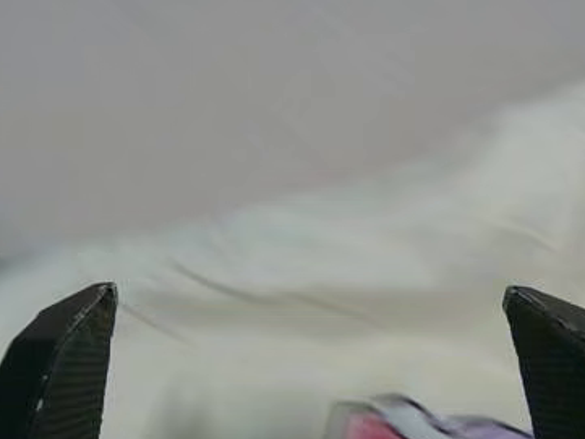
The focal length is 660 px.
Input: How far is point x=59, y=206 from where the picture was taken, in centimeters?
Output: 43.6 centimeters.
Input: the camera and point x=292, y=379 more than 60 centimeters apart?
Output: No.
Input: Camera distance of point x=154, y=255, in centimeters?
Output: 31.9 centimeters.
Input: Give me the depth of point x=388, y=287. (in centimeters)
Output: 31.8 centimeters.
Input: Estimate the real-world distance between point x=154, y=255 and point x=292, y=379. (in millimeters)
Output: 89 millimeters.
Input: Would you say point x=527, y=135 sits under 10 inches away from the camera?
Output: No.
